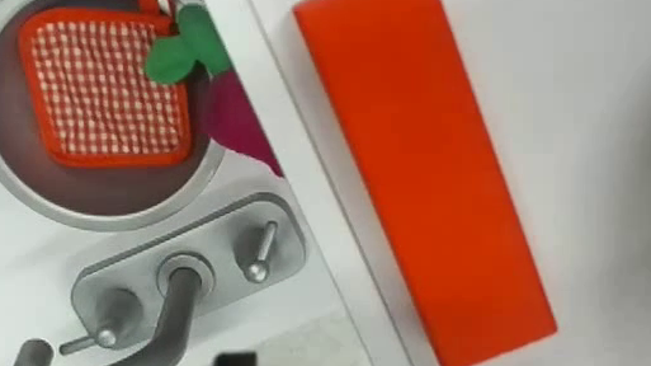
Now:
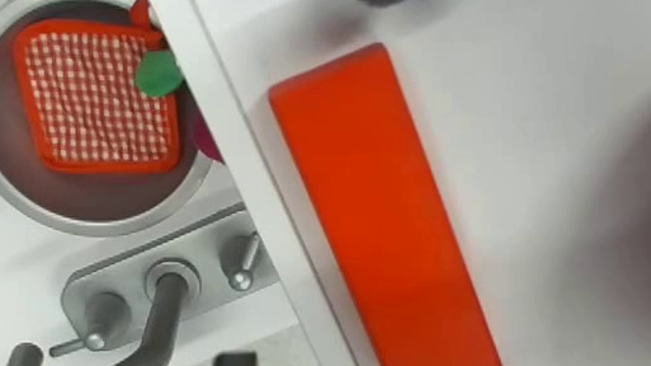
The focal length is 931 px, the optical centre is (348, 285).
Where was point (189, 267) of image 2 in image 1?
[202, 260]
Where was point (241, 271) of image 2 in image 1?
[257, 262]
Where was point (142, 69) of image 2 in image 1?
[152, 57]
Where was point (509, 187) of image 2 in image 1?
[559, 117]
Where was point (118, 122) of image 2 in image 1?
[128, 114]
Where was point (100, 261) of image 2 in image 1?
[111, 256]
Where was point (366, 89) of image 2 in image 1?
[402, 2]
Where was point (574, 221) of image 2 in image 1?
[630, 155]
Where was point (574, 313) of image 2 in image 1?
[631, 259]
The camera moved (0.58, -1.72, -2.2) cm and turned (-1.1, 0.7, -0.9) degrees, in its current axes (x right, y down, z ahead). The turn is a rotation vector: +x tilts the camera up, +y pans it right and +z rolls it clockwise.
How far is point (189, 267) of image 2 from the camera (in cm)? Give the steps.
Match in image 1: (202, 260)
Lens distortion: small
With the camera's turn undone = (202, 260) rotated by (1.1, -0.7, 0.9) degrees = (191, 240)
Parallax in y = 240 − 267 = -27 px
Pixels from centre = 240 − 285 = -45 px
Depth = (focal length × move down − pixels from centre × move ahead) / parallax = (931 × (-1.72) − (-45) × (-2.2)) / (-27) = (-1601.32 − 99) / (-27) = -1700.32 / (-27) = 63.0 cm
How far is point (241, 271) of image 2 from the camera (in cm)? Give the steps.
Match in image 1: (257, 262)
Lens distortion: small
With the camera's turn undone = (257, 262) rotated by (1.1, -0.7, 0.9) degrees = (246, 243)
Parallax in y = 243 − 271 = -28 px
Pixels from centre = 243 − 285 = -42 px
Depth = (focal length × move down − pixels from centre × move ahead) / parallax = (931 × (-1.72) − (-42) × (-2.2)) / (-28) = (-1601.32 − 92.4) / (-28) = -1693.72 / (-28) = 60.5 cm
